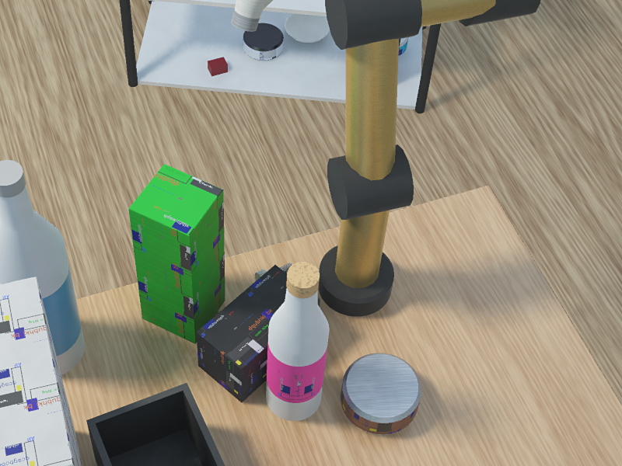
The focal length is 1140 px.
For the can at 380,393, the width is 8.3 centimetres.
